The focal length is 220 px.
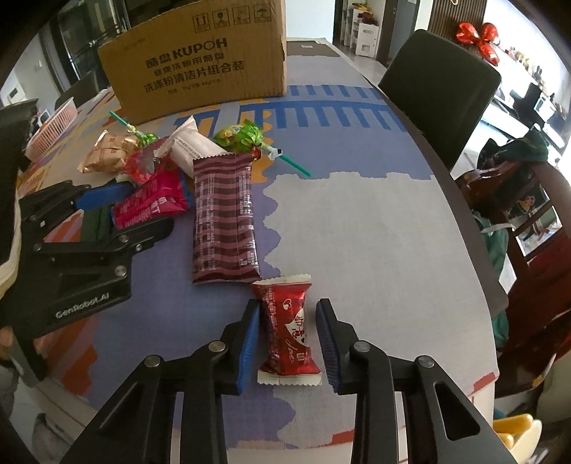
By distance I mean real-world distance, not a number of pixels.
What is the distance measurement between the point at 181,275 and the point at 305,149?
0.15 meters

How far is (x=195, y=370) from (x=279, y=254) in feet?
0.31

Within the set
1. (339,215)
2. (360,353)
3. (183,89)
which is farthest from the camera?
(183,89)

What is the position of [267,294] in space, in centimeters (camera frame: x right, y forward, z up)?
(-1.2, 11.5, -2.6)

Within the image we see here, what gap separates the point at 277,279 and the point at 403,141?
0.20 meters

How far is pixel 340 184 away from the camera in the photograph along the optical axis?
0.17 meters

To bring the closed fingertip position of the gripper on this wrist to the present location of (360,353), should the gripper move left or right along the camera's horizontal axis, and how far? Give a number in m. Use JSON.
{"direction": "right", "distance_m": 0.025}

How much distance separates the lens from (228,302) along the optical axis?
5.07 inches

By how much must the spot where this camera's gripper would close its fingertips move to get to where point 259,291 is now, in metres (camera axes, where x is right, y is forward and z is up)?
(-0.017, -0.010, 0.011)

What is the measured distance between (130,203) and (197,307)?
107mm

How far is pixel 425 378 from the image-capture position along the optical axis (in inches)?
2.15

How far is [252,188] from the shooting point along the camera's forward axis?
16.7cm

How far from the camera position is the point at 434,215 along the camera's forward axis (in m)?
0.15

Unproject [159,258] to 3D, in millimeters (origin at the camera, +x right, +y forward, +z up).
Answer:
(-95, 142, -9)

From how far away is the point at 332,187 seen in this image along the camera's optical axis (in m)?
0.17

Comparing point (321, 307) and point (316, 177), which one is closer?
point (321, 307)

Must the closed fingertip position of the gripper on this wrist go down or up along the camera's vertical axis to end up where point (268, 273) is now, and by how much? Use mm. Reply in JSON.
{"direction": "up", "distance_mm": 19}

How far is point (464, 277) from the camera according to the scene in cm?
13.1

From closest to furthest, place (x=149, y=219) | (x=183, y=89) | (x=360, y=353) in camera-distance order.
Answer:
(x=360, y=353), (x=149, y=219), (x=183, y=89)

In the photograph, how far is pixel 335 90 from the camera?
0.24m

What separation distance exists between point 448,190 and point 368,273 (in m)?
0.13

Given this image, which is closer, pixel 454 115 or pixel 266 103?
pixel 266 103

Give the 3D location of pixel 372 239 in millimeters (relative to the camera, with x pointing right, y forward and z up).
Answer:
(58, 146, 4)

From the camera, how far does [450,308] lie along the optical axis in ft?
0.40

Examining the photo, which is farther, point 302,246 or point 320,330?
point 302,246

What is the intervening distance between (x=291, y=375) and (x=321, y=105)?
0.872 feet

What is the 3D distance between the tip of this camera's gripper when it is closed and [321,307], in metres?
0.03
